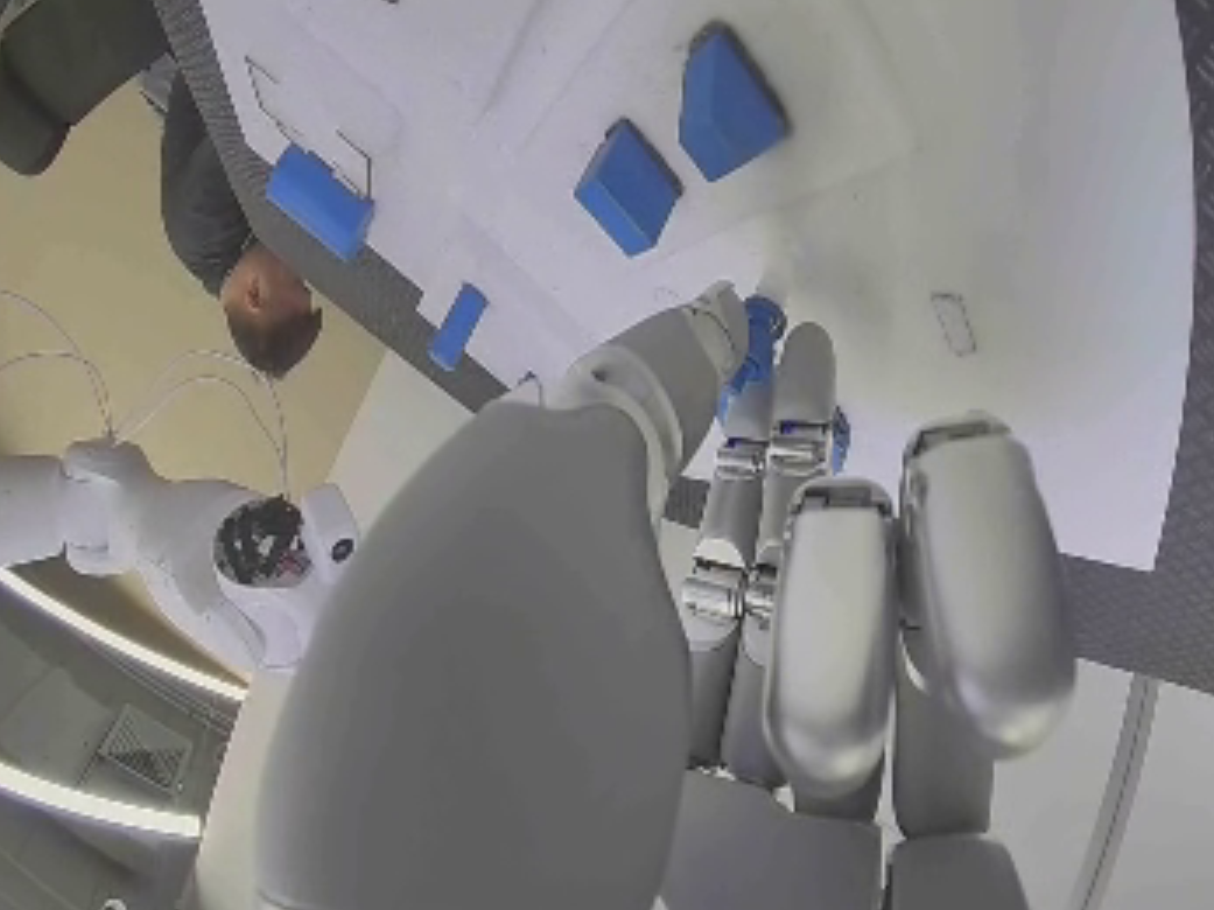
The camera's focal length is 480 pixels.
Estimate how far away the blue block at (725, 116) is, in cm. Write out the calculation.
Actual span ~ 1.9 cm
Opposite edges: (689, 60), (752, 157)
Span in the image = sqrt((752 - 689)**2 + (157 - 60)**2) = 116 px
Depth = focal length * actual span / span in the image = 480 * 1.9 / 116 = 7.9 cm
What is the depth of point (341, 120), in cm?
14.1
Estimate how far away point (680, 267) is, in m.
0.155
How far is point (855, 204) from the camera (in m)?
0.097
